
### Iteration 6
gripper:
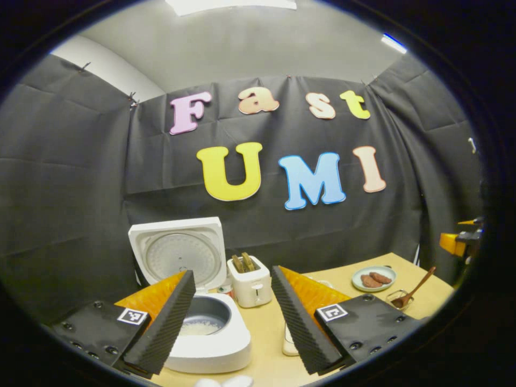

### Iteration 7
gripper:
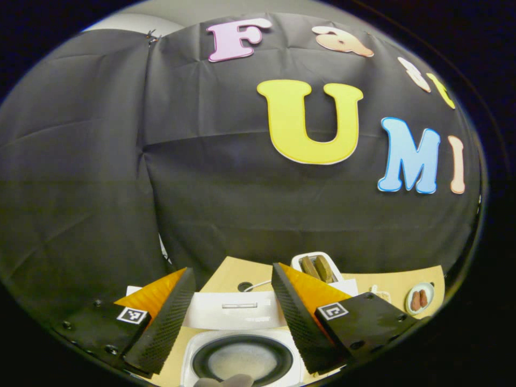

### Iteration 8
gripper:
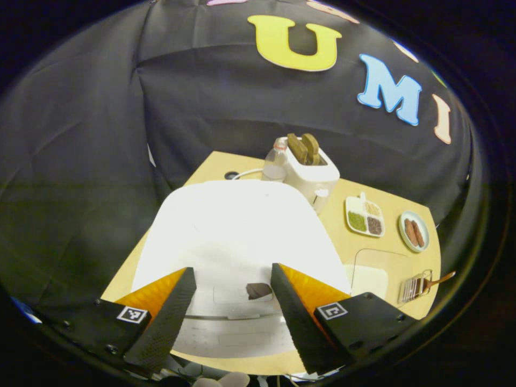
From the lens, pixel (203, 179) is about 594 millimeters away.
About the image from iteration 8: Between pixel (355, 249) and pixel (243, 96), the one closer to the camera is pixel (355, 249).
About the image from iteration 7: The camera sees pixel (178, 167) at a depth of 649 millimeters.
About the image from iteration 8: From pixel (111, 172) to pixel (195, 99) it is 516 millimeters.
